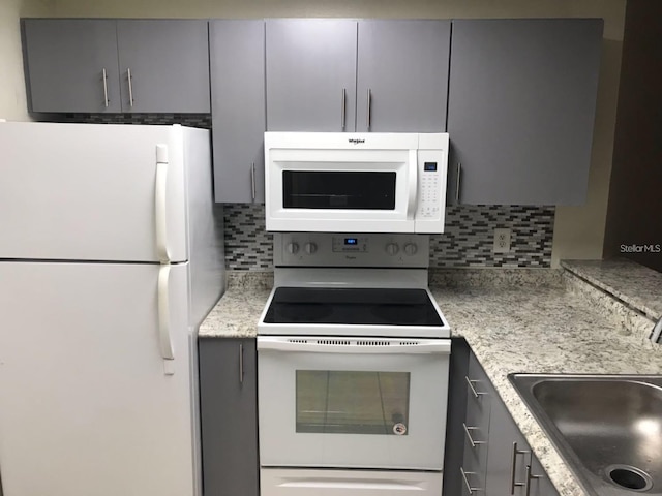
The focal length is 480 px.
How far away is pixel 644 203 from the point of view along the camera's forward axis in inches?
87.2

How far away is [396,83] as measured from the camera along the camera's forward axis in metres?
1.93

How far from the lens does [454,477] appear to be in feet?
6.24

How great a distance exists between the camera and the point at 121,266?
1700 millimetres

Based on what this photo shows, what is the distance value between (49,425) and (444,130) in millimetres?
1916

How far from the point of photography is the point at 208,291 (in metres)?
2.03

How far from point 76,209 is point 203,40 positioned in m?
0.83

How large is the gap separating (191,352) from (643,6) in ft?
7.88

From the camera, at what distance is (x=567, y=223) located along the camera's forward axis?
235 centimetres

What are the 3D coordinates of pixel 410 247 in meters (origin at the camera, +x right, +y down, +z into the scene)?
(0.37, 0.00, 2.27)

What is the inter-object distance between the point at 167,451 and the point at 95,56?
5.20 ft

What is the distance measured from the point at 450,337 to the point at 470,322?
0.44 feet

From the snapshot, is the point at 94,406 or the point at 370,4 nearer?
the point at 94,406

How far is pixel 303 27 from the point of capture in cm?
191

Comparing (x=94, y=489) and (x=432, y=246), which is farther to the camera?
(x=432, y=246)

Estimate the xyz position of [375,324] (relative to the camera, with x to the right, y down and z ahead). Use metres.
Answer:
(0.17, 0.29, 1.84)

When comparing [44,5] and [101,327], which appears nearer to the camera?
[101,327]

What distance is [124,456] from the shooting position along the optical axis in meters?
1.83

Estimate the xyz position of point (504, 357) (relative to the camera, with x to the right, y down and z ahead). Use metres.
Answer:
(0.55, 0.35, 1.54)

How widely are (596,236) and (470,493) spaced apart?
4.53 ft

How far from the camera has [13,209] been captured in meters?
1.67
